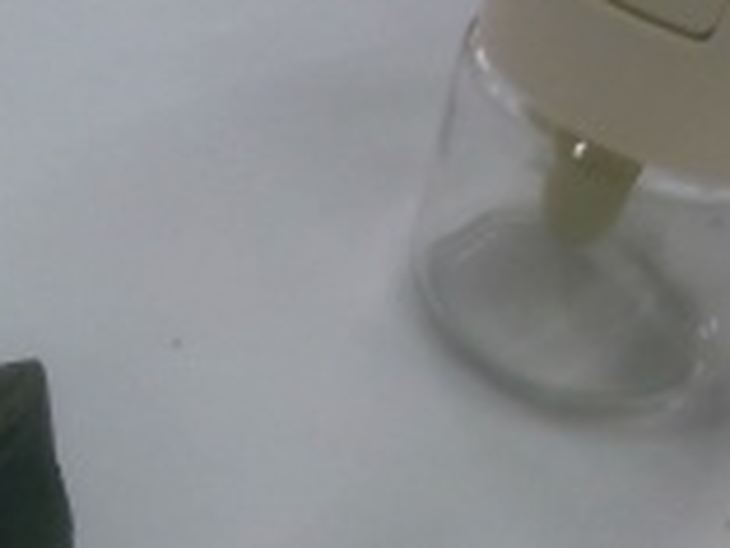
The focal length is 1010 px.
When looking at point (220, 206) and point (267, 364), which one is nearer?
point (267, 364)

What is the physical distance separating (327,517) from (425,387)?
0.043m

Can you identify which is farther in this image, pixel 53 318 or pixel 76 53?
pixel 76 53

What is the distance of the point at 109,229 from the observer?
0.809 feet

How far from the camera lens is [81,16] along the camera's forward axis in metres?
0.316

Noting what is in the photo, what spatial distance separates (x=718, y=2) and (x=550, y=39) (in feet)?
0.097

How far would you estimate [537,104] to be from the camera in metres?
0.186

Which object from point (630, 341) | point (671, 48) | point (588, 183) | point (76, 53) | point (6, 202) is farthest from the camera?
point (76, 53)

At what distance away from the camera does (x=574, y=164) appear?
0.188m

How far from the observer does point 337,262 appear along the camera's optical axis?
252 millimetres

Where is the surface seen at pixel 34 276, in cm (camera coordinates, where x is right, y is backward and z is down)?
(-7.4, -23.1, 0.1)

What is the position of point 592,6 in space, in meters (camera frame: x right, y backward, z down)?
(0.038, -0.170, -0.044)

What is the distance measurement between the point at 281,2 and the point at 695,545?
0.226m

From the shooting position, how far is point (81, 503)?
7.41 inches

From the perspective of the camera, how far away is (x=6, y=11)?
31.1 centimetres

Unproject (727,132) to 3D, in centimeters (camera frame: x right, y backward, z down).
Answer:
(6.3, -17.3, -2.4)

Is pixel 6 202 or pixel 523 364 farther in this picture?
pixel 6 202

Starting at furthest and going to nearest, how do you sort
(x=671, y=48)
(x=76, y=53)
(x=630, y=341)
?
(x=76, y=53), (x=630, y=341), (x=671, y=48)

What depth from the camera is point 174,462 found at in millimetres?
199

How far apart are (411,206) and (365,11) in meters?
0.108

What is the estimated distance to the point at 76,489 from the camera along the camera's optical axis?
19.0cm

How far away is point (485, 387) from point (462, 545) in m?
0.044

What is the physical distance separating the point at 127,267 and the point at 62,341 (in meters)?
0.028
